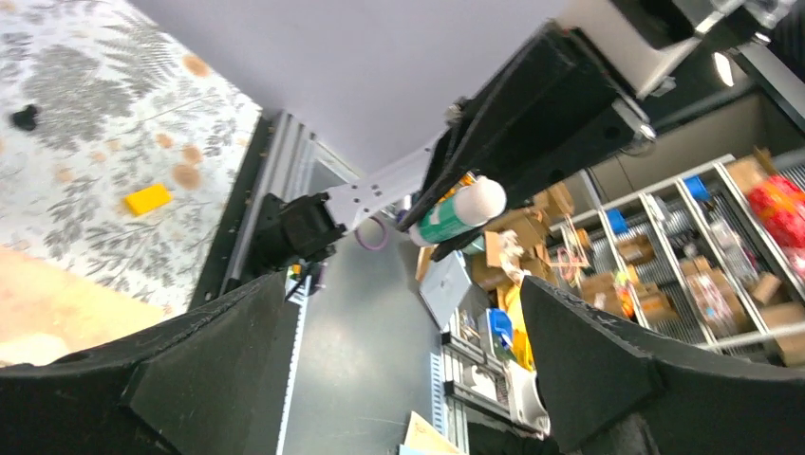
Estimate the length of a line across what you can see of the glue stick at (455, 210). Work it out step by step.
True size ≈ 1.7 cm
Opposite edges: (448, 198), (466, 229)
Apparent size = √((466 − 448)² + (229 − 198)²) = 36 px
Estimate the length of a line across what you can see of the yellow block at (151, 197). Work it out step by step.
True size ≈ 4.8 cm
Opposite edges: (129, 208), (166, 190)
Apparent size = √((166 − 129)² + (208 − 190)²) = 41 px
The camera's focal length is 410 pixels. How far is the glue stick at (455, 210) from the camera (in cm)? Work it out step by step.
Depth = focal length × true size ÷ apparent size = 410 × 1.7 ÷ 36 = 19.4 cm
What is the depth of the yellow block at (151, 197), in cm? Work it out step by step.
Depth = focal length × true size ÷ apparent size = 410 × 4.8 ÷ 41 = 48.0 cm
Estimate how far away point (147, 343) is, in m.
0.082
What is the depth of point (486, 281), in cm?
315.2
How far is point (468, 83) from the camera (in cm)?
75.5
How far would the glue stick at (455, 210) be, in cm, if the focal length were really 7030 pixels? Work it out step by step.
Depth = focal length × true size ÷ apparent size = 7030 × 1.7 ÷ 36 = 332.0 cm
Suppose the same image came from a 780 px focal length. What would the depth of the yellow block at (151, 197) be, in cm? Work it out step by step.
Depth = focal length × true size ÷ apparent size = 780 × 4.8 ÷ 41 = 91.3 cm
